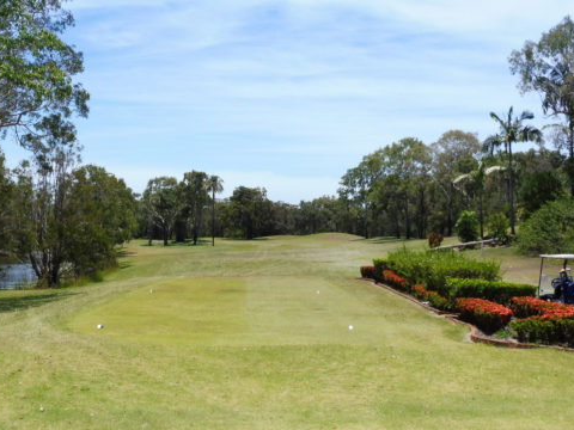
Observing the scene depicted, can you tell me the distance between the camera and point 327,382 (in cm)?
983

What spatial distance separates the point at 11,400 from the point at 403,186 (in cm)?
6957

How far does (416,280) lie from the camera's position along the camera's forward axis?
23.6 m

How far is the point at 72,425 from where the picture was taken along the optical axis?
7.27 m

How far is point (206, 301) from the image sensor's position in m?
20.3

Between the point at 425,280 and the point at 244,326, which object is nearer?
the point at 244,326

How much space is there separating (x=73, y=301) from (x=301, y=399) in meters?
13.5

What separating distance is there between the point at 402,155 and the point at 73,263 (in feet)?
174

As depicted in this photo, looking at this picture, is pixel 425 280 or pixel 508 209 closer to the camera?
pixel 425 280

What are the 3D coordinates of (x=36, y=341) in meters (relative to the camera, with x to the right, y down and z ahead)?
(-5.51, 2.78, 11.72)

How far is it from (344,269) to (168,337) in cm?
2653

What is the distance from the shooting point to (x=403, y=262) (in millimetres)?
25961

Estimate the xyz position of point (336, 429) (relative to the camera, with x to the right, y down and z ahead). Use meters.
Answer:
(0.68, 2.95, 7.59)

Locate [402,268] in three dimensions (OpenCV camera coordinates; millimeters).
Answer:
(5316, 2464, 25735)

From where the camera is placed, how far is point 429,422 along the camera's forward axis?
8014mm

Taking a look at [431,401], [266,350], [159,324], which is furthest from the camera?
[159,324]

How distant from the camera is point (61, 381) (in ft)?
29.8

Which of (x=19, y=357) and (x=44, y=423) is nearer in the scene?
(x=44, y=423)

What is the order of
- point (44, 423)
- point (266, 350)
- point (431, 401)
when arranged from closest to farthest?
point (44, 423), point (431, 401), point (266, 350)

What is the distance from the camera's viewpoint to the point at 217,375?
993 centimetres

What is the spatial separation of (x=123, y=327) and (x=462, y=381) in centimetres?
833

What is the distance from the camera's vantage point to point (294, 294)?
23161 millimetres

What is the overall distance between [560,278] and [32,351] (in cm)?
1443
